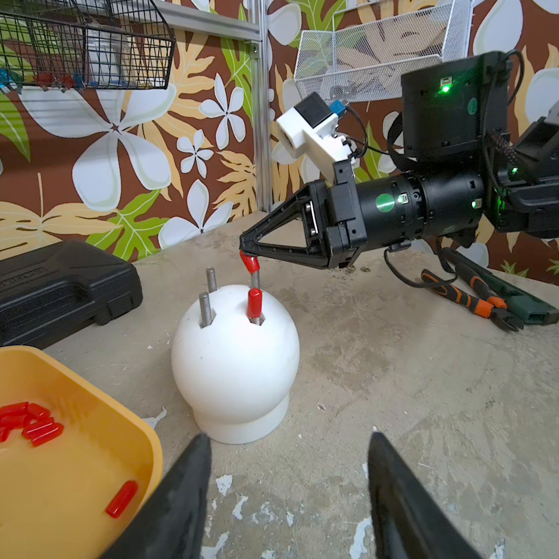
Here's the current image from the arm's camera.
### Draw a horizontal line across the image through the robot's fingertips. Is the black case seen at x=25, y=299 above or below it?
above

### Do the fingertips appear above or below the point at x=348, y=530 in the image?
above

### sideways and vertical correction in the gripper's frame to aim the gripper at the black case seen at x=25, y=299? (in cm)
left 32.0 and down 10.8

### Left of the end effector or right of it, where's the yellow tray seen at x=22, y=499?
left

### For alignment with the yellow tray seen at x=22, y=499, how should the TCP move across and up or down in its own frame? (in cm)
left 20.8 and down 16.7

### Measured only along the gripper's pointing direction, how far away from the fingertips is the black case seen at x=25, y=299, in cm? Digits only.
26.2

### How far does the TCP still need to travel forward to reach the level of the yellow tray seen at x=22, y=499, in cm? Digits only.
8.0

